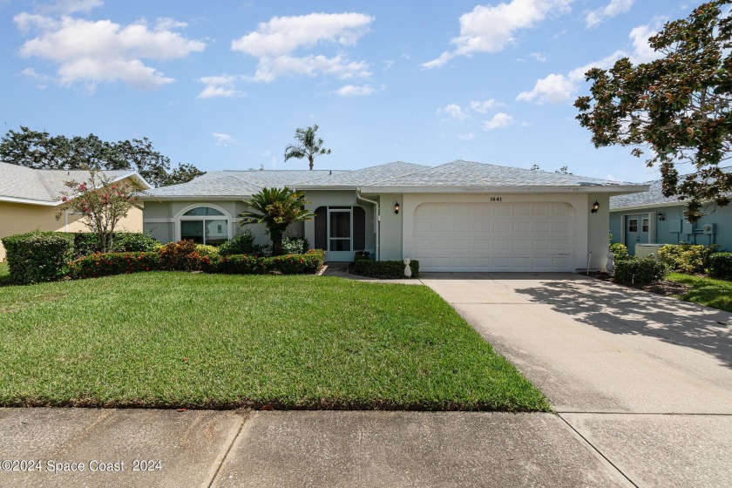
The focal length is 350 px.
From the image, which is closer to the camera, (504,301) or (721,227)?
(504,301)

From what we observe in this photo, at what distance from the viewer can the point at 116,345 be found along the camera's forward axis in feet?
14.5

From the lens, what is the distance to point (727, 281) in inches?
408

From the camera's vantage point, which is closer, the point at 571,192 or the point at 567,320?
the point at 567,320

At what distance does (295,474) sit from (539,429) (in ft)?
6.31

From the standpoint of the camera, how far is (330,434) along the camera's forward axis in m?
2.72

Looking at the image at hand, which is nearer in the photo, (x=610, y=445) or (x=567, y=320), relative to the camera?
(x=610, y=445)

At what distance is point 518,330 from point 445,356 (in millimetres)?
2039

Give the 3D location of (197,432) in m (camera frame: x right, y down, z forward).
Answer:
(-1.31, 1.47, 2.73)

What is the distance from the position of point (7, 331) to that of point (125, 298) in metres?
2.12

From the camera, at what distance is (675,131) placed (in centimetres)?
736

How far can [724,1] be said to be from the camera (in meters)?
8.09

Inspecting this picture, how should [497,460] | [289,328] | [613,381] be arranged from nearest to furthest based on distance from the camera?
[497,460], [613,381], [289,328]

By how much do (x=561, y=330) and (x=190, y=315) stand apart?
6041 mm

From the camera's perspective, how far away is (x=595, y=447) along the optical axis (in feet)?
8.52

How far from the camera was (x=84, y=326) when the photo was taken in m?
5.20

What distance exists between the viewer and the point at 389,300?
7.05m

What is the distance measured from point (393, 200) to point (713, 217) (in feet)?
40.7

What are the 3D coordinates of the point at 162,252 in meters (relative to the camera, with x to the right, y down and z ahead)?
(-6.43, 0.26, 11.10)

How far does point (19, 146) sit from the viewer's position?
34.8m

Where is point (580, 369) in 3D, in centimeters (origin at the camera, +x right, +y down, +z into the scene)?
(248, 144, 405)

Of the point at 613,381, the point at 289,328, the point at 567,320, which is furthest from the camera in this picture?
the point at 567,320

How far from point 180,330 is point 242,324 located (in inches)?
33.0
